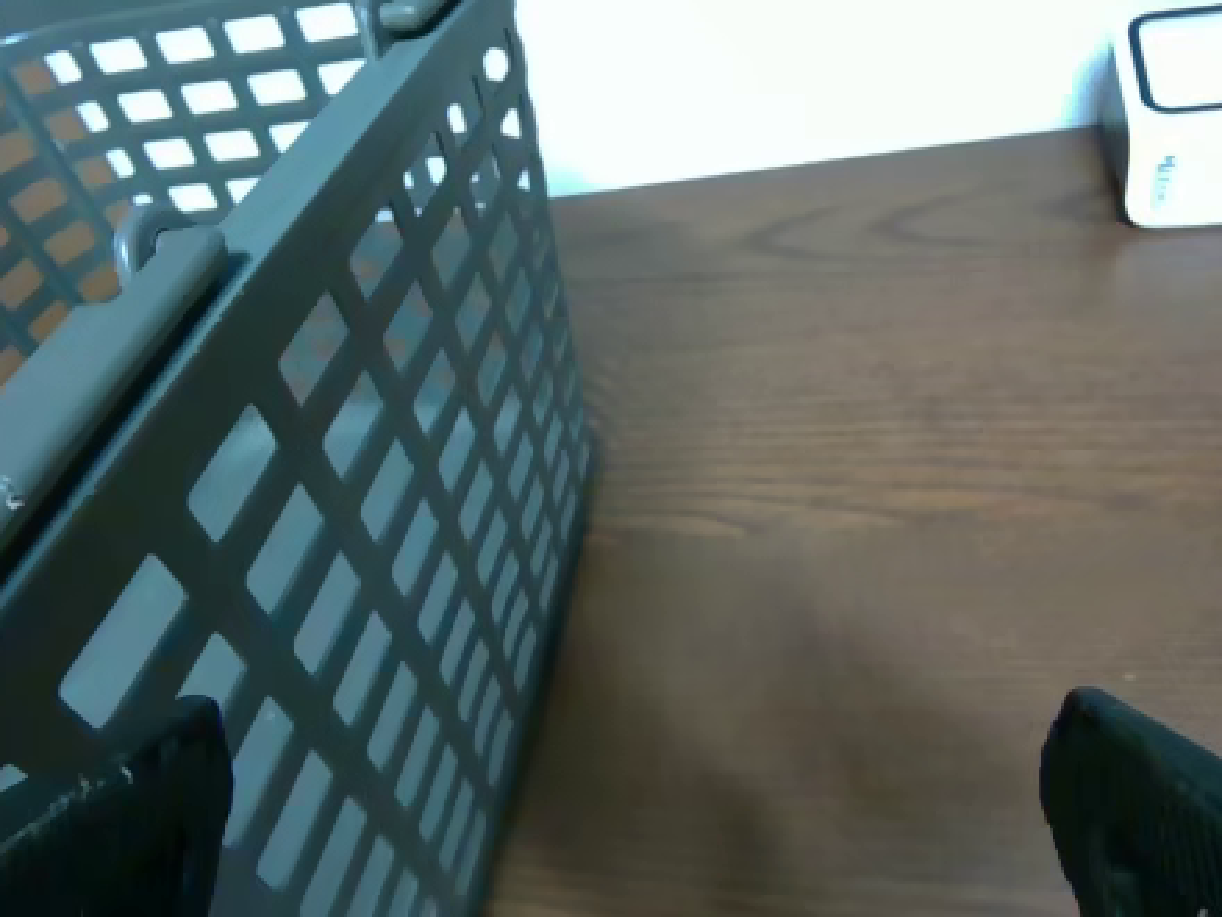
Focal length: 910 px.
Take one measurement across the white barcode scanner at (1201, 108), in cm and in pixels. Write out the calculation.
Physical size ≈ 12.9 cm
Edges: (1190, 10), (1215, 223)
Size in pixels = sqrt((1215 - 1190)^2 + (223 - 10)^2) = 214 px
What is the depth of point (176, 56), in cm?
40.3
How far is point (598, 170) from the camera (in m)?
0.69
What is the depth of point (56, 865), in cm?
6.8
